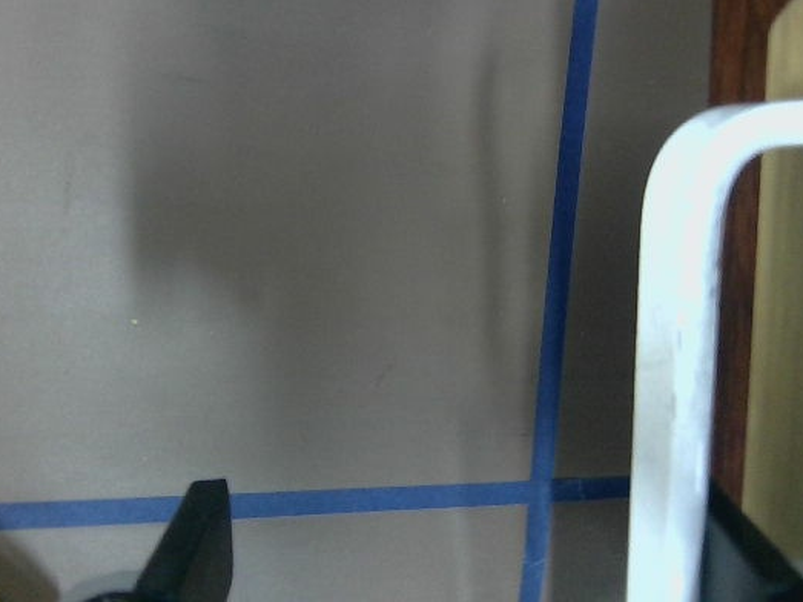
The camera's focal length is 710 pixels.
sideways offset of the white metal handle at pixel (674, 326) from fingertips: Right 1.6 inches
